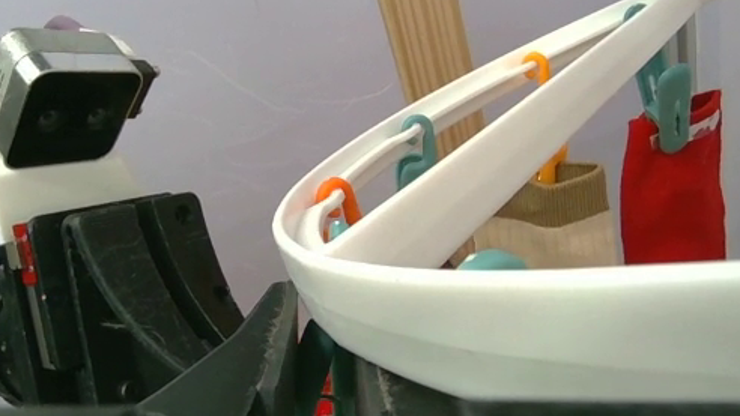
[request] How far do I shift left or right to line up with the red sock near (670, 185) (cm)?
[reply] right by 12.6 centimetres
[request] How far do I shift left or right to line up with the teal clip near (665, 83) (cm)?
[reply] right by 11.5 centimetres
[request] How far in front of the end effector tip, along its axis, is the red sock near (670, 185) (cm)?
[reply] about 8.0 centimetres
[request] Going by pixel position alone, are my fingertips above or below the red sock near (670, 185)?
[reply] below
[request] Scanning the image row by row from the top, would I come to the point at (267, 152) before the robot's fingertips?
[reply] yes
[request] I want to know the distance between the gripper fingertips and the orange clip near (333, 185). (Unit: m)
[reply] about 0.046 metres
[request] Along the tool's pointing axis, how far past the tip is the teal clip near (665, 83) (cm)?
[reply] about 9.4 centimetres
